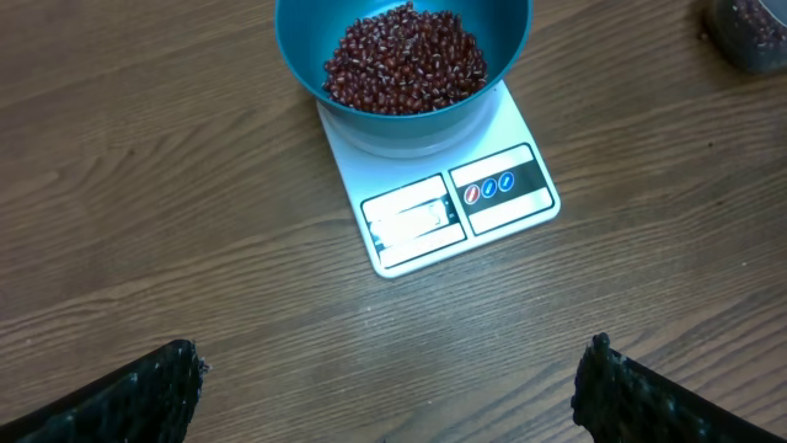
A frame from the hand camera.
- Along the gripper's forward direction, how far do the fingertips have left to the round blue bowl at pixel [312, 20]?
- 0.261m.
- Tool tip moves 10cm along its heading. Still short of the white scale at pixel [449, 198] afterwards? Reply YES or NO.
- YES.
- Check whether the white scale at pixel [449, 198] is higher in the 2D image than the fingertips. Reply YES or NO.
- YES.
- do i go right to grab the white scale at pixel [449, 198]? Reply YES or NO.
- YES.
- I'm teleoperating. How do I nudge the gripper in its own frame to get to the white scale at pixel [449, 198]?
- Shift 0.042m right, 0.047m down and 0.214m forward.
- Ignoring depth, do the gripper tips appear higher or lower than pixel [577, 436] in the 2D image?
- The gripper tips are higher in the 2D image.
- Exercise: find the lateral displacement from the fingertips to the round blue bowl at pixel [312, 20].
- It's 0.061m left.
